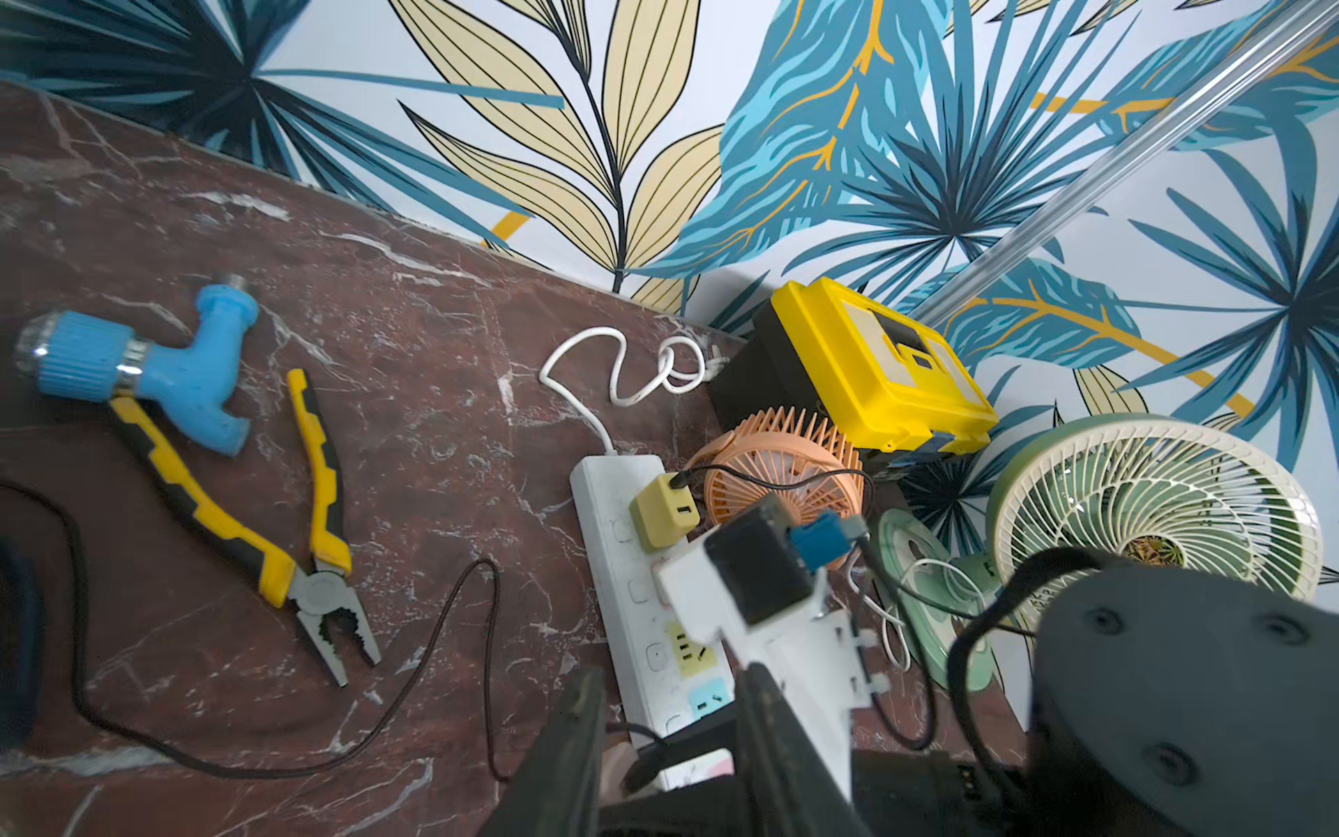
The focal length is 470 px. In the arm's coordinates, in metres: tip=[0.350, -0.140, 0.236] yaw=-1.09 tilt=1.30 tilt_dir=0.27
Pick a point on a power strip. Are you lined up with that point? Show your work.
Power strip: at (676, 681)
Spot straight below the gripper: (390, 807)
Gap right in the image ≈ 0.147 m
Gap up in the image ≈ 0.068 m
Image right, in the arm's axes = (cos(yaw), sin(yaw)) = (cos(-1.09), sin(-1.09)) = (0.462, -0.887)
Image up, in the arm's axes = (-sin(yaw), cos(yaw)) = (0.887, 0.462)
Move = gap right · image right + gap up · image up = 0.147 · (0.462, -0.887) + 0.068 · (0.887, 0.462) = (0.128, -0.099) m
Target = tip + move = (0.350, -0.140) + (0.128, -0.099) = (0.478, -0.239) m
Distance to move = √(0.128² + (-0.099)²) = 0.162 m
Lined up (within 0.02 m)? 0.162 ≥ 0.02, so no
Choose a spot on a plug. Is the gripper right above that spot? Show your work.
Plug: at (662, 507)
Spot straight below the gripper: (390, 807)
Gap right in the image ≈ 0.105 m
Gap up in the image ≈ 0.158 m
Image right, in the arm's axes = (cos(yaw), sin(yaw)) = (cos(-1.09), sin(-1.09)) = (0.462, -0.887)
Image up, in the arm's axes = (-sin(yaw), cos(yaw)) = (0.887, 0.462)
Move = gap right · image right + gap up · image up = 0.105 · (0.462, -0.887) + 0.158 · (0.887, 0.462) = (0.189, -0.020) m
Target = tip + move = (0.350, -0.140) + (0.189, -0.020) = (0.539, -0.160) m
Distance to move = √(0.189² + (-0.020)²) = 0.190 m
Lined up (within 0.02 m)? 0.190 ≥ 0.02, so no
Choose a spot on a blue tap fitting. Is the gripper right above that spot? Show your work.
Blue tap fitting: at (188, 385)
Spot straight below the gripper: (390, 807)
Gap right in the image ≈ -0.162 m
Gap up in the image ≈ 0.150 m
Image right, in the arm's axes = (cos(yaw), sin(yaw)) = (cos(-1.09), sin(-1.09)) = (0.462, -0.887)
Image up, in the arm's axes = (-sin(yaw), cos(yaw)) = (0.887, 0.462)
Move = gap right · image right + gap up · image up = -0.162 · (0.462, -0.887) + 0.150 · (0.887, 0.462) = (0.058, 0.213) m
Target = tip + move = (0.350, -0.140) + (0.058, 0.213) = (0.408, 0.073) m
Distance to move = √(0.058² + 0.213²) = 0.221 m
Lined up (within 0.02 m)? 0.221 ≥ 0.02, so no
